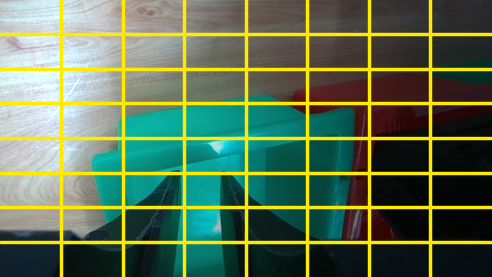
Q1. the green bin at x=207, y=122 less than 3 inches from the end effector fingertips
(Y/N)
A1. Y

